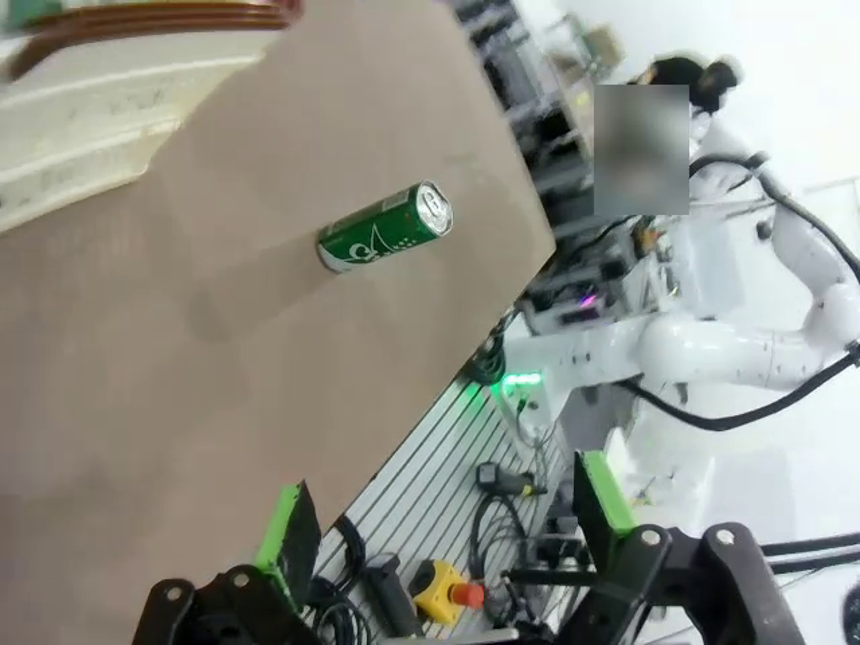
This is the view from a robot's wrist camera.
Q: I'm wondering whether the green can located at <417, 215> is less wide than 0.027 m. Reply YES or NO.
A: NO.
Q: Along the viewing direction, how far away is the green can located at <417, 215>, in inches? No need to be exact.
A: 16
